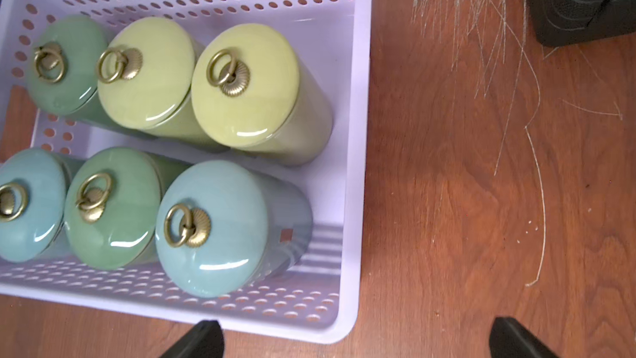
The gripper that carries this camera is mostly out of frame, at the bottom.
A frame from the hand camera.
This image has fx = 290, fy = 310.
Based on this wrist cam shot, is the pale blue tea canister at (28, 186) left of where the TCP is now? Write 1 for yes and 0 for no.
1

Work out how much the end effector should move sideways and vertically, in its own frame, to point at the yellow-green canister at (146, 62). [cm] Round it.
15 cm to the left, 6 cm up

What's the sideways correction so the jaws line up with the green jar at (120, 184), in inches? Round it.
6 in to the left

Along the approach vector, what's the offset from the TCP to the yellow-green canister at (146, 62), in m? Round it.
~0.15 m

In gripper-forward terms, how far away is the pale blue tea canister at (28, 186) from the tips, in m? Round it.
~0.12 m

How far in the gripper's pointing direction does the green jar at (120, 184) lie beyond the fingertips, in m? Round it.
~0.11 m

